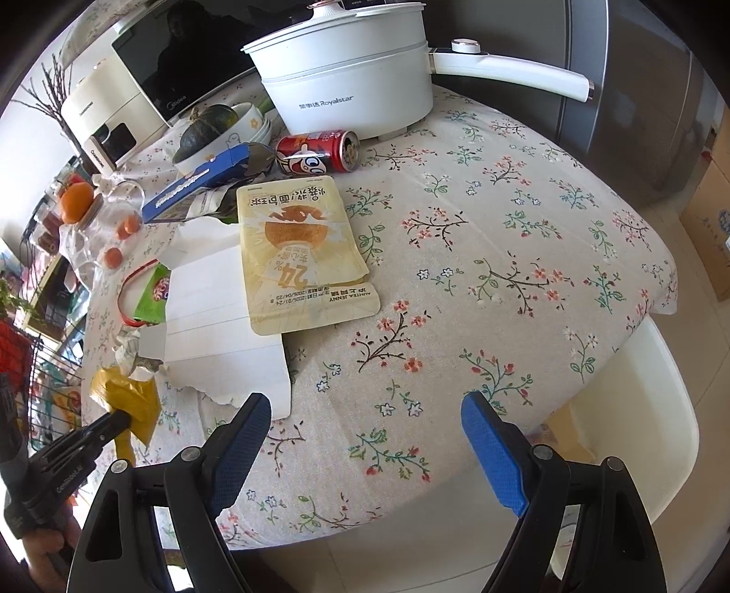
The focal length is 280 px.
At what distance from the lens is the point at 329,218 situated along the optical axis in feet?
0.741

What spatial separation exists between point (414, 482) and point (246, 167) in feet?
1.060

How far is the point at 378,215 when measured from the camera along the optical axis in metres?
0.246

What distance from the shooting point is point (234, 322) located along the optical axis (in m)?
0.202

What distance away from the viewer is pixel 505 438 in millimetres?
78

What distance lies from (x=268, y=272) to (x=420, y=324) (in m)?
0.116

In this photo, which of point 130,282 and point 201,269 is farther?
point 130,282

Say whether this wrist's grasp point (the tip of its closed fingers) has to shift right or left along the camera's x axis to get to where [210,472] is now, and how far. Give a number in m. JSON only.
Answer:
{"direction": "left", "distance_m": 0.045}

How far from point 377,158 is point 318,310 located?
0.208m

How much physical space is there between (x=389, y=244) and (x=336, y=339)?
91 mm

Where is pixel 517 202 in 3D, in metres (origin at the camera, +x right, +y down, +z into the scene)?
(0.140, -0.111, 0.218)

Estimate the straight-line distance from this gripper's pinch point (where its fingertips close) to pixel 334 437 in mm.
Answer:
66

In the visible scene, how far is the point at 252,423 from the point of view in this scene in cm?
9.6

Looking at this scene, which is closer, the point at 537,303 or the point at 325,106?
the point at 537,303

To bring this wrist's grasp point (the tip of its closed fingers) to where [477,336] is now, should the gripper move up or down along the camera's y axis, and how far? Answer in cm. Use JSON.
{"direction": "up", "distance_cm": 2.6}

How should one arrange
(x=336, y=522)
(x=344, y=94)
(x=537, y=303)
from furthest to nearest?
(x=344, y=94) > (x=537, y=303) > (x=336, y=522)

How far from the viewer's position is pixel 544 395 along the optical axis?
152 mm

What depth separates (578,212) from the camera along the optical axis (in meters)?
0.198

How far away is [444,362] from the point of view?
0.179 meters

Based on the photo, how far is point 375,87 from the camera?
0.742ft

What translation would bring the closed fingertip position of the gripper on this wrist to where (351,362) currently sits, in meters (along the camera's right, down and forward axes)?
(-0.012, -0.007, 0.065)

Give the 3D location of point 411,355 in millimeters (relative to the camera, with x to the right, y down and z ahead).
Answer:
(30, 23, 186)

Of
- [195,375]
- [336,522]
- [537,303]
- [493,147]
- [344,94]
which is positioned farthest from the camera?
[493,147]

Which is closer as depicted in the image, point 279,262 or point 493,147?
point 279,262

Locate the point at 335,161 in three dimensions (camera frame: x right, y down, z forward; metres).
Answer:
(-0.033, -0.165, 0.256)

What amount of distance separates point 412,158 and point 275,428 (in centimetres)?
29.9

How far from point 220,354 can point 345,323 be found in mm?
102
